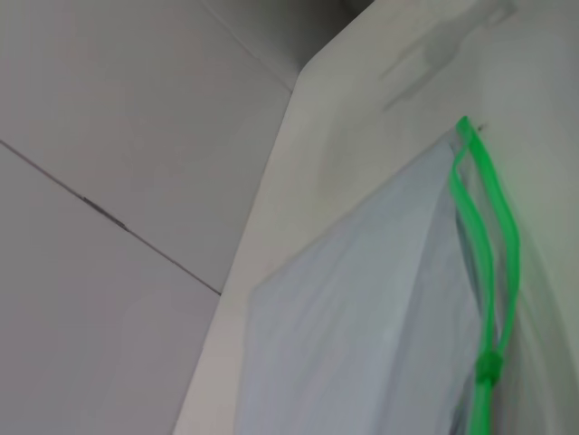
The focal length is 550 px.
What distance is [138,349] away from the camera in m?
0.49

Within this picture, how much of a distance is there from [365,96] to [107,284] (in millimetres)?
330

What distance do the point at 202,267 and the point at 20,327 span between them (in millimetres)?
192

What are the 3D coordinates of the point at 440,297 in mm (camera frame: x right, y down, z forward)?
(87, 43, 306)

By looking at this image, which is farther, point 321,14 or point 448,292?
point 321,14

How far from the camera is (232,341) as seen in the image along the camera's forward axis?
1.580 feet

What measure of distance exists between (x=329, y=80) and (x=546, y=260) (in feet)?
1.70

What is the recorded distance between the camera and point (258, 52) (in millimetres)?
823

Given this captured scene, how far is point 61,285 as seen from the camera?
461mm

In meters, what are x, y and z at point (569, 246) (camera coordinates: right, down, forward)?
(0.135, 0.012, 0.263)

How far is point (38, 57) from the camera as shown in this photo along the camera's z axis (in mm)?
533

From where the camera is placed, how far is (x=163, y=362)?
1.633ft

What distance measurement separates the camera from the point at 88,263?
1.593 feet

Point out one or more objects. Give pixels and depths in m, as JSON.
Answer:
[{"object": "small green slider", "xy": [488, 367], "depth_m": 0.250}]

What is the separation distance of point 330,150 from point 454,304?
0.31 m

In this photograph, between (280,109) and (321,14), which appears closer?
(280,109)

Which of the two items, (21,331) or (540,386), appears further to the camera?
(21,331)

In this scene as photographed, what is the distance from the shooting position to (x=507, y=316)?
0.864 ft
